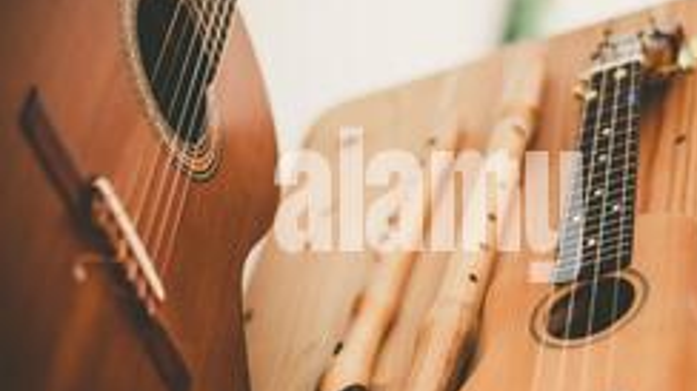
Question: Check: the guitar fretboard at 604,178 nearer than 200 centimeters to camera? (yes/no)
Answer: Yes

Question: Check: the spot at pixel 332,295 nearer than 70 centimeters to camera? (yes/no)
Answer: No

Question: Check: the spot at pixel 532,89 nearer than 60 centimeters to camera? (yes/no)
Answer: No

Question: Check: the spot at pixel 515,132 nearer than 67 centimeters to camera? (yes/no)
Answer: No

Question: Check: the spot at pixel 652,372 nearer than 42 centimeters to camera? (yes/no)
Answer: No

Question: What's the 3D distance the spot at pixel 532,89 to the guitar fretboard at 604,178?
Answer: Roughly 7.2 inches

